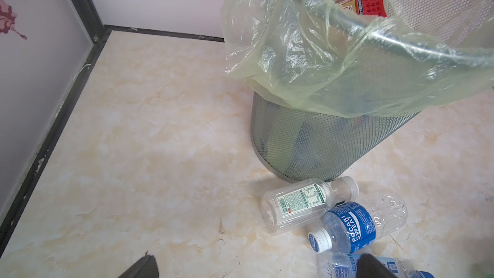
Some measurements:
1. Reading the photo row by row from the bottom, which of the white-labelled bottle located at (296, 204) or the blue-labelled bottle located at (336, 263) would you reach first?
a. the white-labelled bottle b. the blue-labelled bottle
b
2. From the camera's perspective, if the gripper moves sideways to knock the white-labelled bottle located at (296, 204) aside, is the gripper side closest to the white-labelled bottle located at (296, 204) its left or right?
a. right b. left
a
3. To close up the packing gap between the gripper and the white-labelled bottle located at (296, 204), which direction should the white-labelled bottle located at (296, 204) be pushed, as seen from the camera, right or left?
a. right b. left
b
4. If a hand at the photo's centre reaches for the blue-labelled bottle located at (336, 263), does it go left or right?
a. right b. left
a
